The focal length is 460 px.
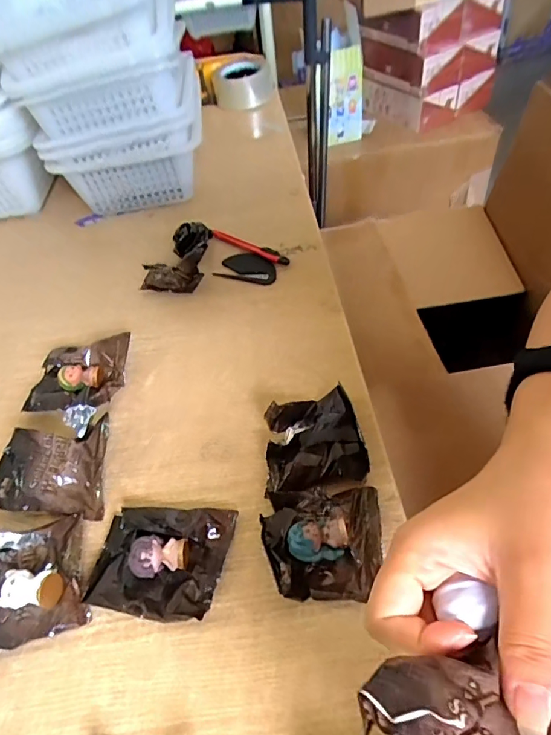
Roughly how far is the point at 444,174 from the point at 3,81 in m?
1.030

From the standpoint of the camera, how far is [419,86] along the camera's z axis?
43.79 inches

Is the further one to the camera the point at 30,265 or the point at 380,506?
the point at 30,265

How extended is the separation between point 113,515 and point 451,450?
1.067 feet

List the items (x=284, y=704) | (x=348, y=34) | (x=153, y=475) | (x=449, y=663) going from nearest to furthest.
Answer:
(x=449, y=663), (x=284, y=704), (x=153, y=475), (x=348, y=34)

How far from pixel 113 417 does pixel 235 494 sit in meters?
0.142

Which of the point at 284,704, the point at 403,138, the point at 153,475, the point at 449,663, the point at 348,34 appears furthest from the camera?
the point at 348,34

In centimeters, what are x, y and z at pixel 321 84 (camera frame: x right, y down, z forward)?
(8.8, -54.0, 88.5)

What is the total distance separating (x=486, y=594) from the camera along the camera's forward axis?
7.29 inches

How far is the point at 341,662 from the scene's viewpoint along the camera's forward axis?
0.284 meters

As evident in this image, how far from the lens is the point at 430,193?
1.259 meters

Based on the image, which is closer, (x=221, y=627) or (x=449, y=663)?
(x=449, y=663)

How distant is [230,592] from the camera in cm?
31.4

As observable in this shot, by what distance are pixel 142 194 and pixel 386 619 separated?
0.591 meters

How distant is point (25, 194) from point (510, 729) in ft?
2.381

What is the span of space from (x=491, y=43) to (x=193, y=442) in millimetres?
1194

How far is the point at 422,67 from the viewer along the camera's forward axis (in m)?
1.092

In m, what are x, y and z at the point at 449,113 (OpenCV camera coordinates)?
(0.435, -0.633, 1.158)

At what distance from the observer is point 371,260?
0.833m

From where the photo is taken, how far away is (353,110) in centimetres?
117.4

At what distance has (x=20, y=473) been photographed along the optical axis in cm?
36.1

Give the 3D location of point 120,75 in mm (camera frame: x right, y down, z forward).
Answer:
(-172, -323, 514)

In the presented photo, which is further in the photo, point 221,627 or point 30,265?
point 30,265
